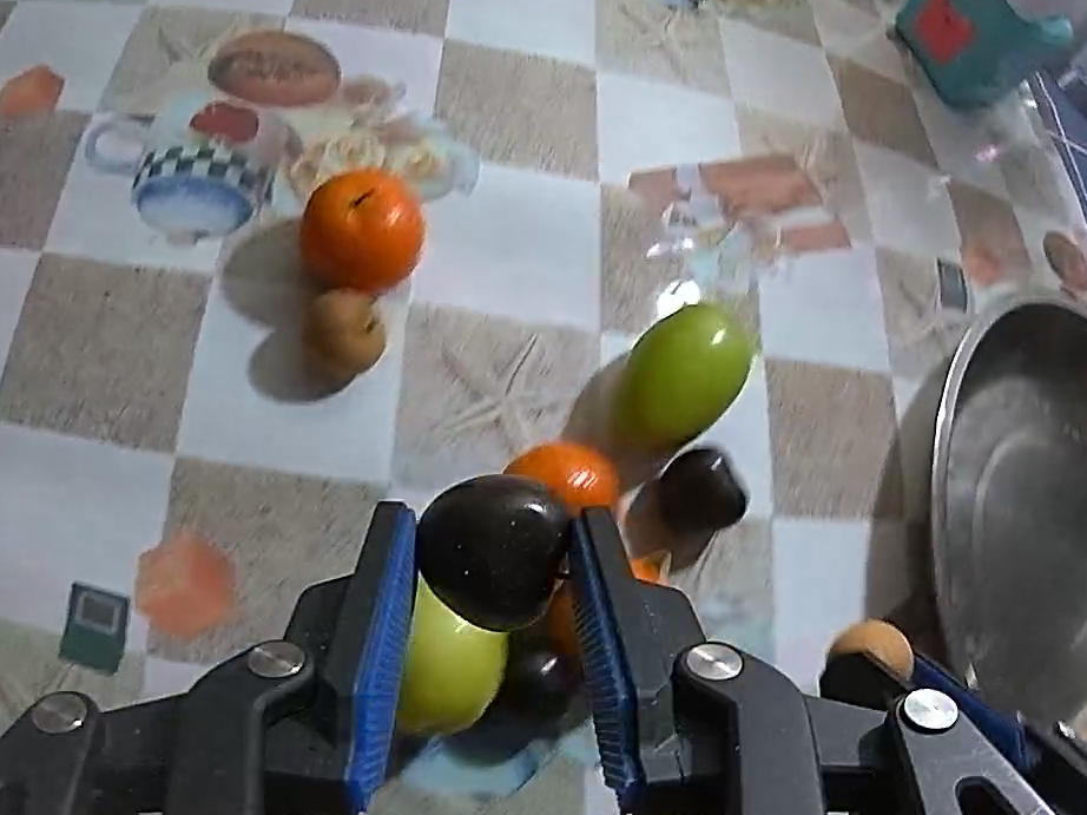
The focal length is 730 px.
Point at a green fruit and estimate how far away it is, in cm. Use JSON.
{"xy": [684, 373], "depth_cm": 21.4}
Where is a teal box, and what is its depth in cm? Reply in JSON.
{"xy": [959, 26], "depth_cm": 32.6}
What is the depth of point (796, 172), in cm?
29.9
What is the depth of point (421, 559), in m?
0.12
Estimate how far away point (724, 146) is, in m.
0.29
